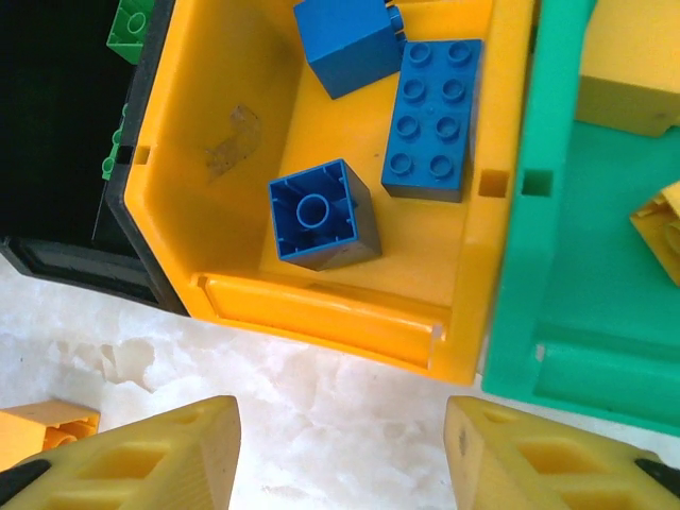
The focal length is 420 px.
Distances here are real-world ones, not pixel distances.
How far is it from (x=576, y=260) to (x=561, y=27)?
3.57 inches

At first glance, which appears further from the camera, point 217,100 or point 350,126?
point 350,126

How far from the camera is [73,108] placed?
232 millimetres

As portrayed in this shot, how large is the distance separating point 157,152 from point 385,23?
104mm

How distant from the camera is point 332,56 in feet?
0.586

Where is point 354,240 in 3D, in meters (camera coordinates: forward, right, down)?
(0.148, 0.005, -0.007)

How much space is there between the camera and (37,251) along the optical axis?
21.1 cm

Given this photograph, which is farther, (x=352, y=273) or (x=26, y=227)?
(x=26, y=227)

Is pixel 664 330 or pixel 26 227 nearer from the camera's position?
pixel 664 330

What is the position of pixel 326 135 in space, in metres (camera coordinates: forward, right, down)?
(0.206, -0.007, -0.061)

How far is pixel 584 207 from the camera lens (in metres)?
0.162

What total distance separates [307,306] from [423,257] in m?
0.059

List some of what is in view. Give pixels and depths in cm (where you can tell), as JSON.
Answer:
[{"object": "green bin", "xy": [553, 266]}, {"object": "yellow bin", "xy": [319, 308], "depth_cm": 15.0}]

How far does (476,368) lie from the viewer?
133 mm

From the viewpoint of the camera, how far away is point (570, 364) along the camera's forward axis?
0.119 meters

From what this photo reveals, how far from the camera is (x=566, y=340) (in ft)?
0.409

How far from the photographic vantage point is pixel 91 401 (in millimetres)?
238

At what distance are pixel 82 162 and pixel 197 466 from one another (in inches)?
9.16
